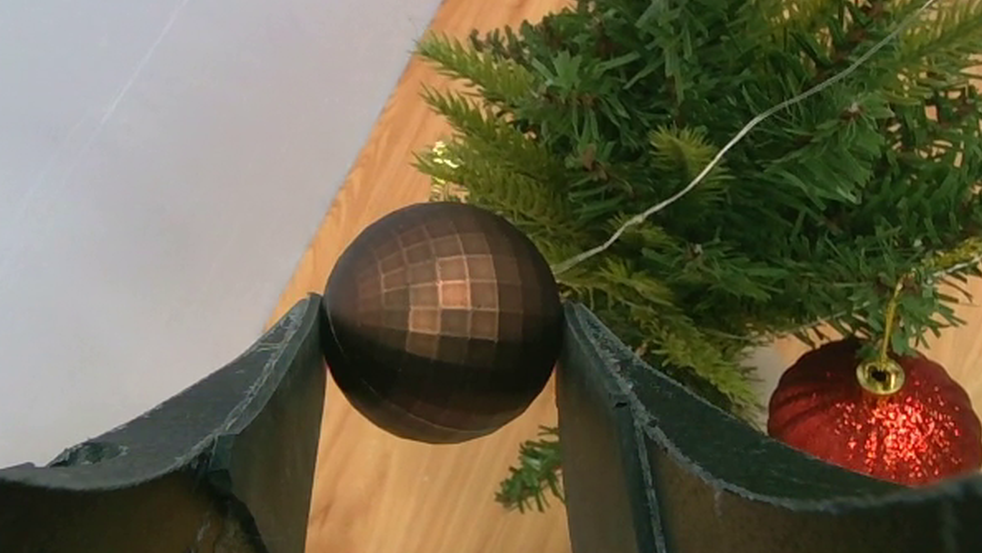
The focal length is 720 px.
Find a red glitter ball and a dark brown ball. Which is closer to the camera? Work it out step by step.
Red glitter ball: at (901, 438), depth ≈ 19.7 cm
Dark brown ball: at (444, 309), depth ≈ 12.5 cm
Compare the depths: 12.5 < 19.7
Closer to the camera: dark brown ball
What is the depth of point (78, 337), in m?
0.48
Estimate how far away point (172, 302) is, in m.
0.55
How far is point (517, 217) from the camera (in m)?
0.20
